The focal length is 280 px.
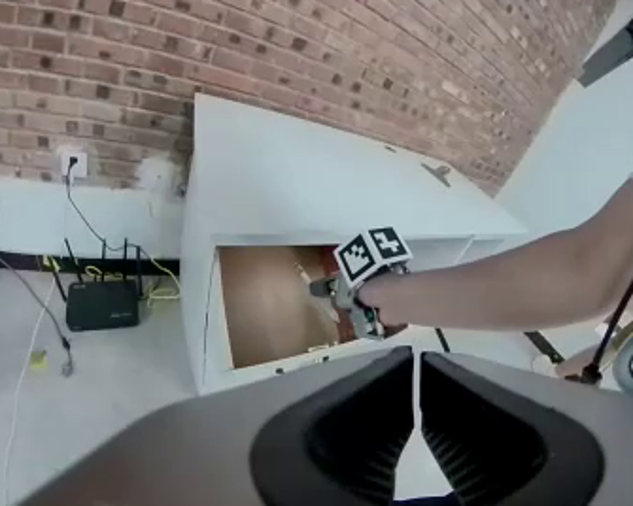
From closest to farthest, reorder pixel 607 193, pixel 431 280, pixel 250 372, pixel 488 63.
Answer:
pixel 431 280, pixel 250 372, pixel 488 63, pixel 607 193

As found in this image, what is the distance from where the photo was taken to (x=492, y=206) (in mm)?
1087

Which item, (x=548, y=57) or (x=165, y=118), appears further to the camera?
(x=548, y=57)

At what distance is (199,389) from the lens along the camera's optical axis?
916 mm

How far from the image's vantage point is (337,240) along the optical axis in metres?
0.568

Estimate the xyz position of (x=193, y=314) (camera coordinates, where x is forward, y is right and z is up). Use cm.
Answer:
(80.4, -33.7, -16.7)

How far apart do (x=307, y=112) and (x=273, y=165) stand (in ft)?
1.509

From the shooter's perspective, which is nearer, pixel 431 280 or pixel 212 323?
pixel 431 280

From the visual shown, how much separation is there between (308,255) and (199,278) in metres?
0.273

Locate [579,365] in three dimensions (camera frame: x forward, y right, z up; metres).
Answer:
(1.068, 1.335, -0.680)

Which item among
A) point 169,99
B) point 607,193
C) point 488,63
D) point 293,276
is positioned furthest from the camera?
point 607,193

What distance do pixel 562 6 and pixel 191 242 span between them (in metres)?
2.039

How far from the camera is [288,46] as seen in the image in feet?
2.619

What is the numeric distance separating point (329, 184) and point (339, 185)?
0.027 meters

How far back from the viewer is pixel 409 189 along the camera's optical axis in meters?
0.855

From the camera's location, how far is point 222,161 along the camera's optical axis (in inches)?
22.63

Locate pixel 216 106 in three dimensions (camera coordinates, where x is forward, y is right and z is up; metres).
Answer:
(0.781, -0.307, 0.403)

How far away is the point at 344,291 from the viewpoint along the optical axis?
41.1 cm

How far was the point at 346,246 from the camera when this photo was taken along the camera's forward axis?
0.410 metres

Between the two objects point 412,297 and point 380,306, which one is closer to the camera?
point 412,297

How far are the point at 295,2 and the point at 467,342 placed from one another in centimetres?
181.6

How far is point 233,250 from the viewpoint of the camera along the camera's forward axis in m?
0.688

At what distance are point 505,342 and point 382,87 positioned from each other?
5.617 feet
